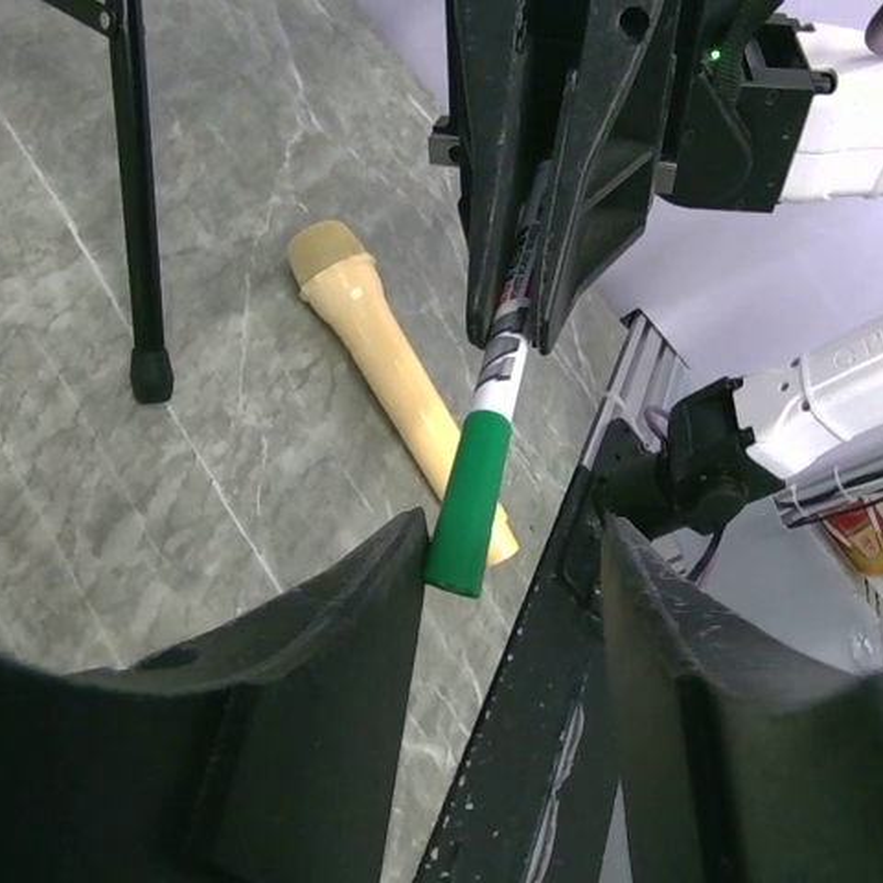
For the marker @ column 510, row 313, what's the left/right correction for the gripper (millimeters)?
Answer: 2 millimetres to the left
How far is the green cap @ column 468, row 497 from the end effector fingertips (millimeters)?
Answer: 13 millimetres
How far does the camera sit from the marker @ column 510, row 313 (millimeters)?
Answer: 171 millimetres
